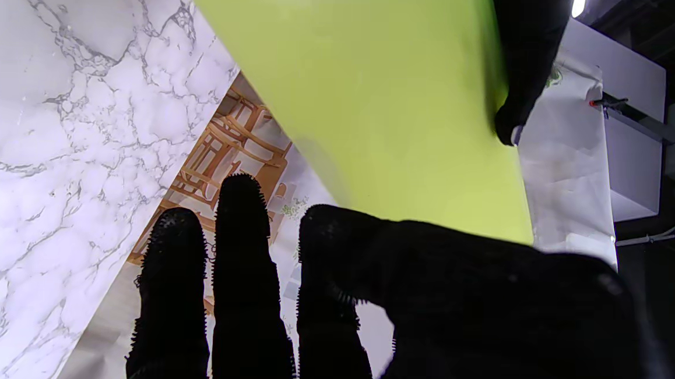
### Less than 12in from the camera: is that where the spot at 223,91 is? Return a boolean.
false

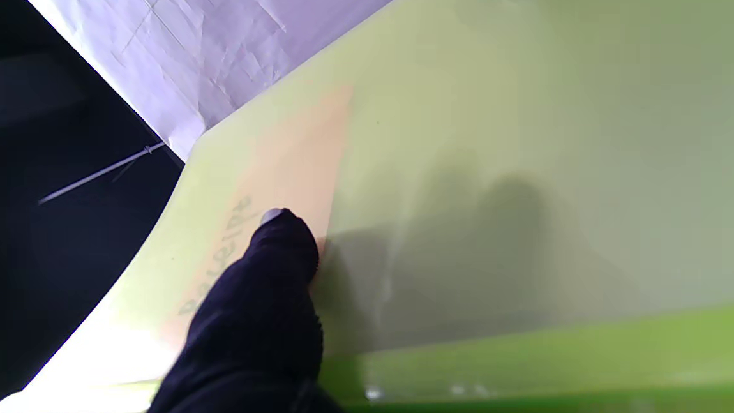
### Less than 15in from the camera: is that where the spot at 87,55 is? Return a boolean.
false

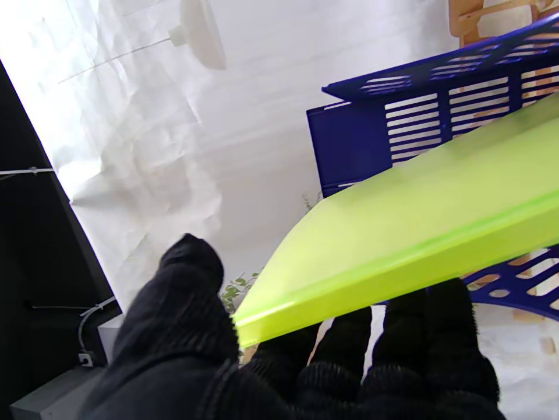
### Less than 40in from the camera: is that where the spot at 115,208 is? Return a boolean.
true

